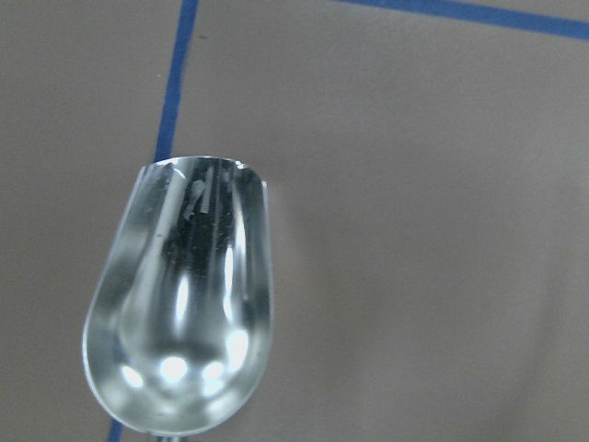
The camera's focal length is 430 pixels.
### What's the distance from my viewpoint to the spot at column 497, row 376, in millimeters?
259 millimeters

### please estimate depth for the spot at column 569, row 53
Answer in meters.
0.251 meters

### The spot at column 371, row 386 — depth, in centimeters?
26.2 centimeters

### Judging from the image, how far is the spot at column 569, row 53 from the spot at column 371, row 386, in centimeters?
23.2 centimeters

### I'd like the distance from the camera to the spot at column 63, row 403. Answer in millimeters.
269 millimeters

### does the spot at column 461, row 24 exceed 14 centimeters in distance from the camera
Yep

